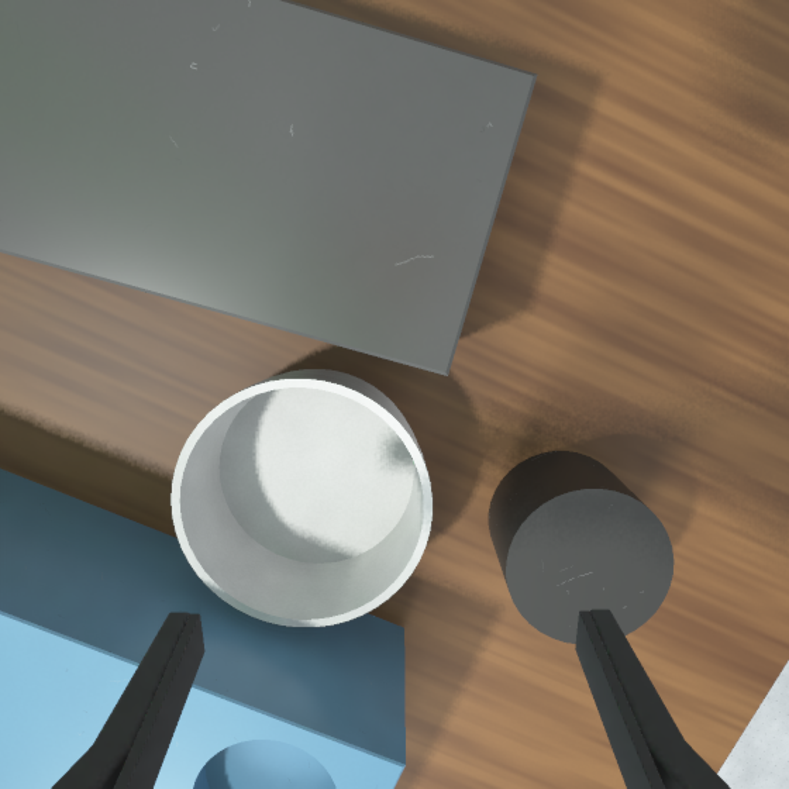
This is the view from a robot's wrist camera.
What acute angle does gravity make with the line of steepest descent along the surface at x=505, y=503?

approx. 0 deg

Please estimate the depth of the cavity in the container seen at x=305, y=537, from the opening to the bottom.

approx. 30 mm

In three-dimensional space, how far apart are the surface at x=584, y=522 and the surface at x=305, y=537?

approx. 85 mm

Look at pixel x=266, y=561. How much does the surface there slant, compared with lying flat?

approx. 84 deg

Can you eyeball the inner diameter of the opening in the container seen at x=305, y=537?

approx. 64 mm

